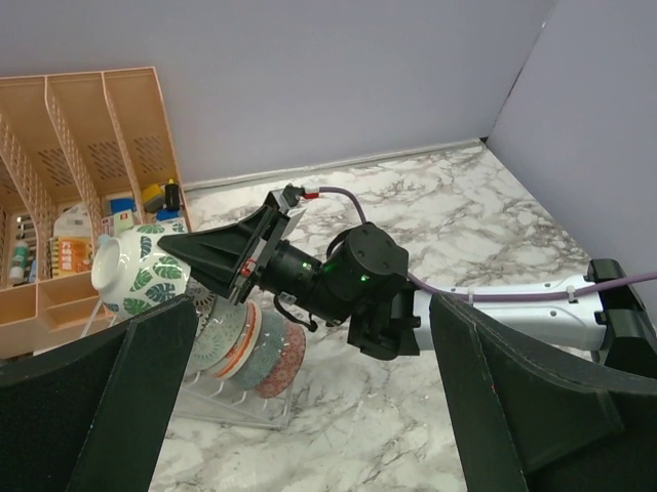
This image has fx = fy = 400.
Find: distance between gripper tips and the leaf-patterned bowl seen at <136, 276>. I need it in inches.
11.1

